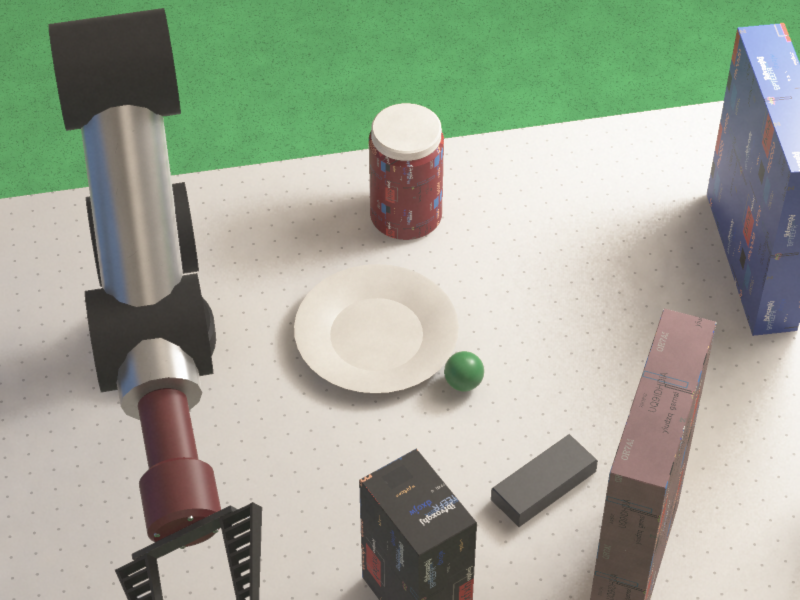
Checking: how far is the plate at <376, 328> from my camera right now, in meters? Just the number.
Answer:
2.02
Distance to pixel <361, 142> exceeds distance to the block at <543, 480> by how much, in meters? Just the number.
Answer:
1.59
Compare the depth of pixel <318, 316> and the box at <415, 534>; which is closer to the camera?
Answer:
box at <415, 534>
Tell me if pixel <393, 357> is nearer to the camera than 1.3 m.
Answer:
No
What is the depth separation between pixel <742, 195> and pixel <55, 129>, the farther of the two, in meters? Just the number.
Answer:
1.49
